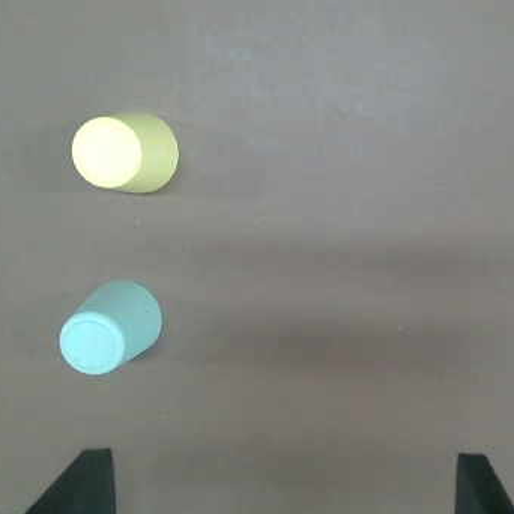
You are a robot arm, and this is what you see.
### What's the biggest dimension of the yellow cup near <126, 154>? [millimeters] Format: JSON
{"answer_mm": 95}

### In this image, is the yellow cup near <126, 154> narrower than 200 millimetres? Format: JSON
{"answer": true}

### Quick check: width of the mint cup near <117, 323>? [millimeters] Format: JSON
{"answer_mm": 68}

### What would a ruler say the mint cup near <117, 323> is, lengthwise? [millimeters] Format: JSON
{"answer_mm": 99}

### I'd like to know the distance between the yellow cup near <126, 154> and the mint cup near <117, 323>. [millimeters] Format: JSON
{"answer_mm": 145}

